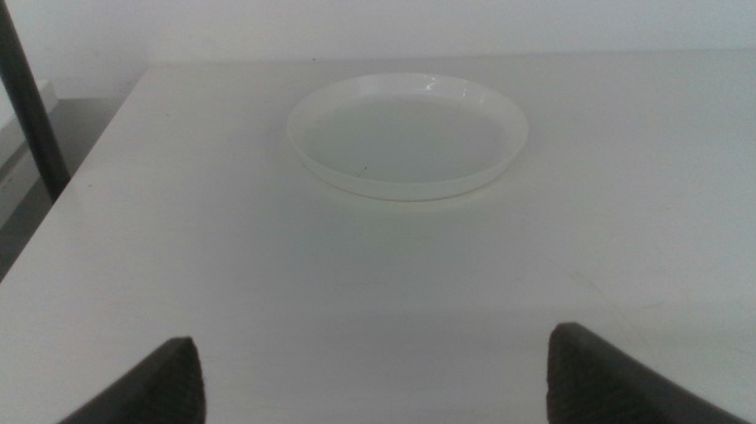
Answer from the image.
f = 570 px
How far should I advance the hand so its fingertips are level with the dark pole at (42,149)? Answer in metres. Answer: It's 0.296 metres.
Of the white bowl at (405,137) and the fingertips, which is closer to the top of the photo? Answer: The white bowl at (405,137) is closer to the top edge than the fingertips.
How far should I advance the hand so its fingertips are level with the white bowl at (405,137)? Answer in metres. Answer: It's 0.354 metres.
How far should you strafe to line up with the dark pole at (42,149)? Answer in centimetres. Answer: Roughly 22.9 centimetres to the left for the dark pole at (42,149).
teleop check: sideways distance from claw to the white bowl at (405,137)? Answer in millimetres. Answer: Maybe 32 millimetres to the right.
